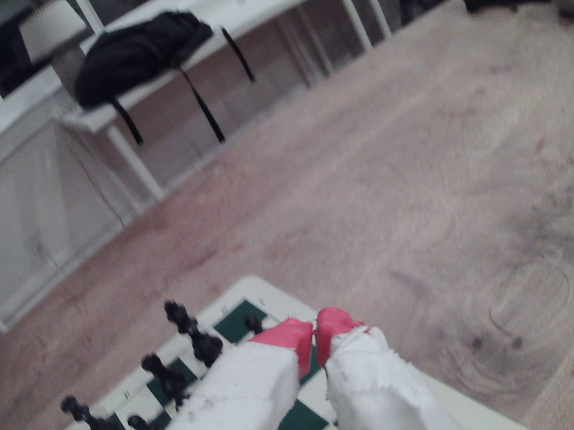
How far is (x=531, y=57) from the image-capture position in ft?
1.54

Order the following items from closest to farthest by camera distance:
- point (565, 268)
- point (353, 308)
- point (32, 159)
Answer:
1. point (565, 268)
2. point (353, 308)
3. point (32, 159)

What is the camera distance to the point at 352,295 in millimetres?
329

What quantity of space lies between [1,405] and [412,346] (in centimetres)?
38.1

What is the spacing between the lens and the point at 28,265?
73.25 inches

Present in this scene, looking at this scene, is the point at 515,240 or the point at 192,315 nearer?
the point at 515,240

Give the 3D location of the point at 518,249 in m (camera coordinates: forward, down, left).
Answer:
(0.300, 0.023, -0.158)

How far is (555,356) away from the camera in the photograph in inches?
9.01

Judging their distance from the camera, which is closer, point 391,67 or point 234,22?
point 391,67

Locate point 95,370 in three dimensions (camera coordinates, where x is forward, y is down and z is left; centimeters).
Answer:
(36.4, 12.9, 15.9)

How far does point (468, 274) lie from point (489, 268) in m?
0.01

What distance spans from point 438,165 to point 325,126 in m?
0.15

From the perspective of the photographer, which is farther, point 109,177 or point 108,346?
point 109,177

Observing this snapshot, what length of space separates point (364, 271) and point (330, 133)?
19.9 centimetres

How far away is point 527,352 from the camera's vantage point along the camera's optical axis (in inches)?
9.48

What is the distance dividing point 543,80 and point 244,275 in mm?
361

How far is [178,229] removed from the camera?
47.3cm

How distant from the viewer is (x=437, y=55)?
54.8cm

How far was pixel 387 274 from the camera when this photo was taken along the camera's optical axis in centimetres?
33.2

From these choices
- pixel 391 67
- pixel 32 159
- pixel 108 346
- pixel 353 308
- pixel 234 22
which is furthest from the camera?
pixel 32 159

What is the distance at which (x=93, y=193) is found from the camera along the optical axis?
1978mm

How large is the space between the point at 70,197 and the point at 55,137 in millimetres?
276

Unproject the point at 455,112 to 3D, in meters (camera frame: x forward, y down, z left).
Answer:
(0.443, -0.100, -0.164)
